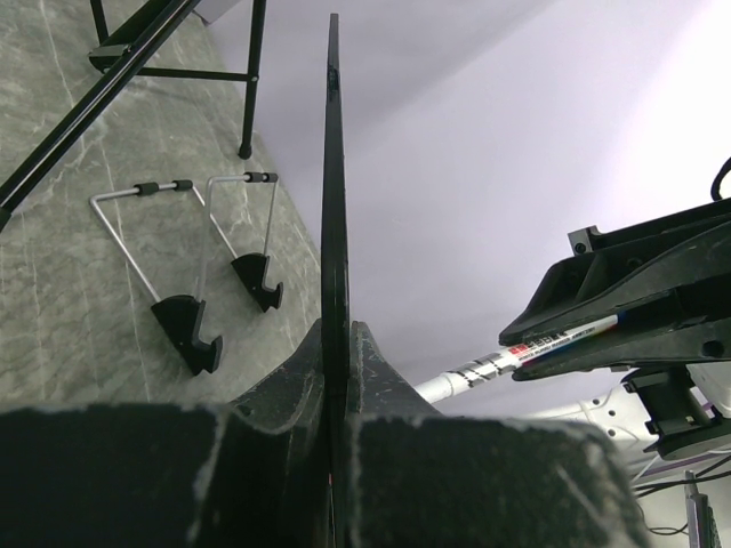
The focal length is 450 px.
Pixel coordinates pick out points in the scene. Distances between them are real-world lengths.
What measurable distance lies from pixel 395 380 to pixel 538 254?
704 mm

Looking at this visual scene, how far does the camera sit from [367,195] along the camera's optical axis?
779mm

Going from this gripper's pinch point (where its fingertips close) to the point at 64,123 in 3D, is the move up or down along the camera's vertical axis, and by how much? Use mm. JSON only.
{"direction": "up", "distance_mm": 117}

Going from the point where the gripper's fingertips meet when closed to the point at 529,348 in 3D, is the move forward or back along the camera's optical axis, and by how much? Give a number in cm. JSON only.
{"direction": "forward", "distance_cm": 3.6}

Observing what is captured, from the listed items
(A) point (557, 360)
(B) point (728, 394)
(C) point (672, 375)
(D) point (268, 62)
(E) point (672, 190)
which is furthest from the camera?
(D) point (268, 62)

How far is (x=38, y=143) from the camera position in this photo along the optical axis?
0.343 m

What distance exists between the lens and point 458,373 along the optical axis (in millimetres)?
174

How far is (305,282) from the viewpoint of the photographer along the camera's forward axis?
67.5 cm

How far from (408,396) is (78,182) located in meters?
0.382

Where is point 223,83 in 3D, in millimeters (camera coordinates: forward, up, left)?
(725, 315, 230)

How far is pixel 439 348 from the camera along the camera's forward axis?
31.37 inches

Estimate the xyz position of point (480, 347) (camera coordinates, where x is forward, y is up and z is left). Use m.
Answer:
(0.781, -0.123, -0.203)

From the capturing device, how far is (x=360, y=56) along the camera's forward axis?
746 mm

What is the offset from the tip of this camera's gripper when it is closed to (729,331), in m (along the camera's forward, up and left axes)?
(0.030, -0.004, -0.154)

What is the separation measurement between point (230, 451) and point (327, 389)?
2.04 inches

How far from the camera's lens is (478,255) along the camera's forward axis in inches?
29.78

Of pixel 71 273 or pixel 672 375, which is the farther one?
pixel 672 375

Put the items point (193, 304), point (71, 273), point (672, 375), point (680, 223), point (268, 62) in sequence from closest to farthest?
point (680, 223)
point (71, 273)
point (193, 304)
point (672, 375)
point (268, 62)

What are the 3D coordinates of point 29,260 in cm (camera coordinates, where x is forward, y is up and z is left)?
(29.5, 1.1, 22.3)

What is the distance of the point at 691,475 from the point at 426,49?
0.745m

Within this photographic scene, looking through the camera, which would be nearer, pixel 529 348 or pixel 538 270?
pixel 529 348

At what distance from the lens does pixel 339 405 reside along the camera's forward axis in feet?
0.279

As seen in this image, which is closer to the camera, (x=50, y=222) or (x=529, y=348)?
(x=529, y=348)

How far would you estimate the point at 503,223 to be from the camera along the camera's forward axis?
29.12 inches

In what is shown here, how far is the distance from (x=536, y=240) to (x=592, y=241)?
1.716ft

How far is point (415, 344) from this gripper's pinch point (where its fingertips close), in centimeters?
67.0

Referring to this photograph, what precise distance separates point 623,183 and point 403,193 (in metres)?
0.345
